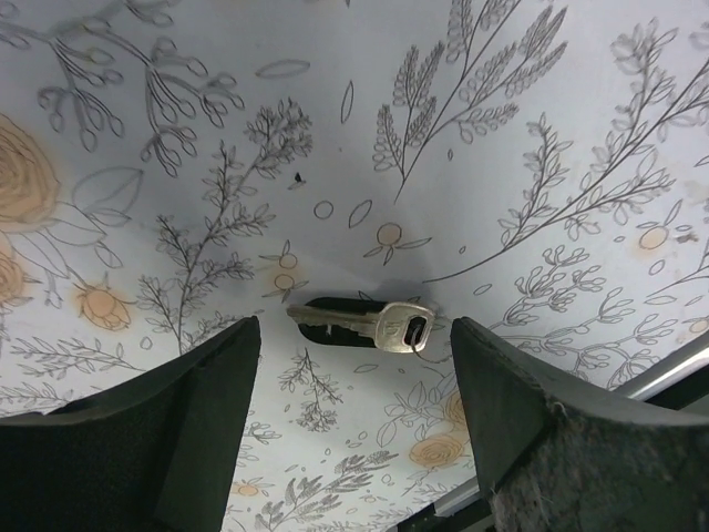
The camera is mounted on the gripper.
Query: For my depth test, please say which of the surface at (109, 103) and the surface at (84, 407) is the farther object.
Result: The surface at (109, 103).
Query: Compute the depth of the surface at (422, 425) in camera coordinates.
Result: 20.2 centimetres.
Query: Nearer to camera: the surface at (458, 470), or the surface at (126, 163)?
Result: The surface at (126, 163).
